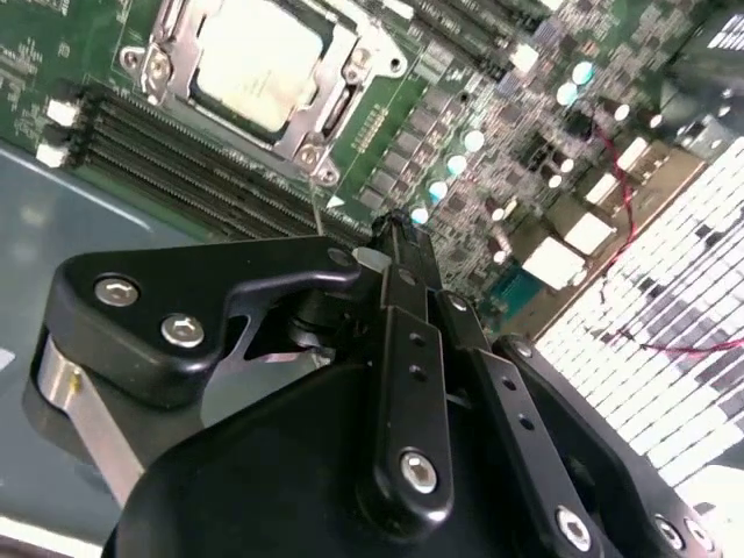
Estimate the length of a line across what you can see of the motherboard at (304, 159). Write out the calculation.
True size: about 26.8 cm
Endpoints: (38, 159), (667, 159)
Size in pixels = 667 - 38 = 629 px
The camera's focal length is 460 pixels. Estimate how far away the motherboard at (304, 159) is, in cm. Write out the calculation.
Distance = focal length * true size / size in pixels = 460 * 26.8 / 629 = 19.6 cm
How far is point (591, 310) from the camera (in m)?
0.263
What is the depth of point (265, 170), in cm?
21.4
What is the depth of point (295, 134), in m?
0.199
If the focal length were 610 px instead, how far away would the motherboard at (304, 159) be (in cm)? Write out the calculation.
Distance = focal length * true size / size in pixels = 610 * 26.8 / 629 = 26.0 cm
